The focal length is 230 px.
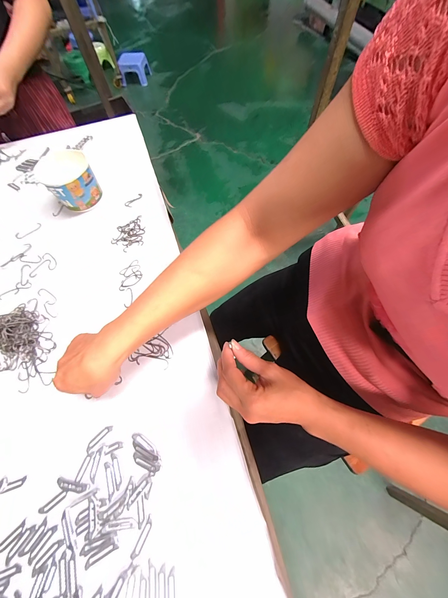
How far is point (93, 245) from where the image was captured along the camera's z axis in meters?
0.44

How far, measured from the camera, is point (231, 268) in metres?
0.26

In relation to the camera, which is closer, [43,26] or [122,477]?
[122,477]

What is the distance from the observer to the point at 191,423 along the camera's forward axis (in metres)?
0.31

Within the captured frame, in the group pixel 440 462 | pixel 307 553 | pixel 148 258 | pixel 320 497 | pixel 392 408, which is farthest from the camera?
pixel 320 497

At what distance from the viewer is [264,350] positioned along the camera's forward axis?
1075 mm

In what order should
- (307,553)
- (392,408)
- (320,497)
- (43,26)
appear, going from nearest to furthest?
(392,408) < (43,26) < (307,553) < (320,497)

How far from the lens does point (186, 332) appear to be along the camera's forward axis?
359 mm

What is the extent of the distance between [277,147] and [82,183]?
166.6 cm

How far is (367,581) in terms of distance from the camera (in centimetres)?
77.7

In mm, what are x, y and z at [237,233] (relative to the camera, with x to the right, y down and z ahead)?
(15, -71, 251)

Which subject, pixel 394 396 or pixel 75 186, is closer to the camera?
pixel 394 396

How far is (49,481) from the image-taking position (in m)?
0.29

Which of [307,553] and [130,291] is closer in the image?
[130,291]

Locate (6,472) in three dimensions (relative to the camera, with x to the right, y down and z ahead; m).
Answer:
(-0.273, 0.217, 0.292)

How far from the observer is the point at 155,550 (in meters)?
0.26

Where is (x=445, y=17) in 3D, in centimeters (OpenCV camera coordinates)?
(11.3, -14.4, 11.9)

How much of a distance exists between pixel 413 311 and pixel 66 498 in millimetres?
423

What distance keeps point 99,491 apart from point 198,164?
1800 millimetres

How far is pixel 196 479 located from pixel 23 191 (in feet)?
2.11

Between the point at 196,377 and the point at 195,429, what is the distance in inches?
2.51

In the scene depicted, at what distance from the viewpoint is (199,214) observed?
1460 mm

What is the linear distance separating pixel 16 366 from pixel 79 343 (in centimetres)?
15.9
